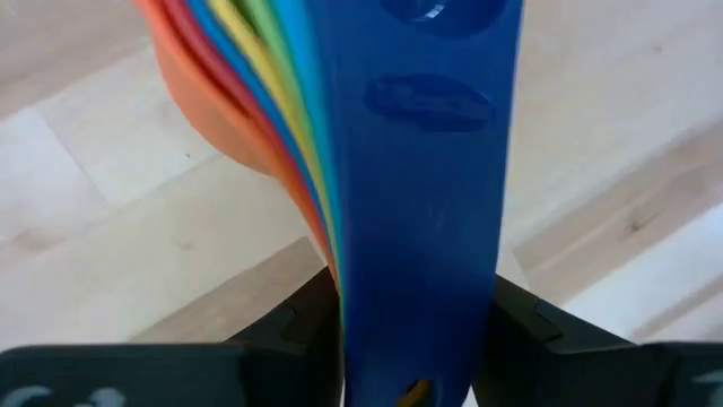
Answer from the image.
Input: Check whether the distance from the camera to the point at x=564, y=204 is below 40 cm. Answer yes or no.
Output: yes
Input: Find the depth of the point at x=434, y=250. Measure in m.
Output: ~0.068 m
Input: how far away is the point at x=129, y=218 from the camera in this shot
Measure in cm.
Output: ~13.6 cm
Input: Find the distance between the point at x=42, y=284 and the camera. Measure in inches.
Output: ~5.3 in
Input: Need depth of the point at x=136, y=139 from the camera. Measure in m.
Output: ~0.132 m
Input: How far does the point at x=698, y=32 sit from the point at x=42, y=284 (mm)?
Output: ~290 mm
